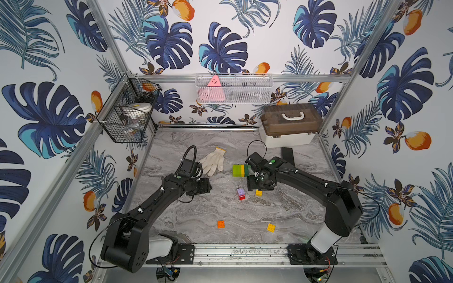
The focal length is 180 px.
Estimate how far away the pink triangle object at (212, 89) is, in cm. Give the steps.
Real size: about 11.2 cm
Edge pixels: (212, 78), (212, 100)
Size in the image = 100 - 78 = 22 px
Distance = focal length * real size / size in the image = 180 * 11.2 / 22 = 91.6 cm
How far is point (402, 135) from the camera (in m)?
0.68
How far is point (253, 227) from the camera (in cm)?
83.6
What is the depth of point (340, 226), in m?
0.47
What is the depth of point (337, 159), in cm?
109.7
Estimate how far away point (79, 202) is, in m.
0.66
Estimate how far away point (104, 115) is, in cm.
74.2
